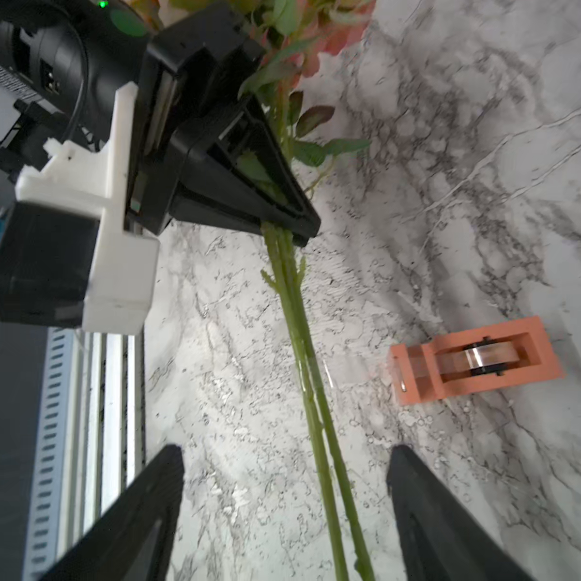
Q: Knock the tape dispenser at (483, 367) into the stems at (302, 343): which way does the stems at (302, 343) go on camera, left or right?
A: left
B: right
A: A
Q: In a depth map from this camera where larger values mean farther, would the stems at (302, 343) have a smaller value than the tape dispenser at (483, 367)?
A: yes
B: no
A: A
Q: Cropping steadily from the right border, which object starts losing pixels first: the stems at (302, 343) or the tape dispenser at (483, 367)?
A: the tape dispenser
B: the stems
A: A
